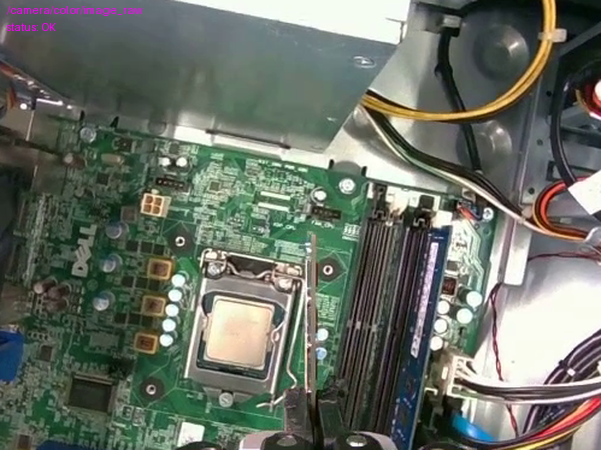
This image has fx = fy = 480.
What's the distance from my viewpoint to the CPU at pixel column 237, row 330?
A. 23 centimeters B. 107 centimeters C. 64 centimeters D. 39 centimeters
A. 23 centimeters

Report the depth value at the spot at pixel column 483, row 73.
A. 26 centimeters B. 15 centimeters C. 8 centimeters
A. 26 centimeters

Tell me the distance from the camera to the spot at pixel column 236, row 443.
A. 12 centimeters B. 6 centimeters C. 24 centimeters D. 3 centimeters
C. 24 centimeters

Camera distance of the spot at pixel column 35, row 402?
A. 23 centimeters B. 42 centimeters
A. 23 centimeters

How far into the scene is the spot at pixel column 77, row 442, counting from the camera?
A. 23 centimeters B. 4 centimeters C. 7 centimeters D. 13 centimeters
A. 23 centimeters

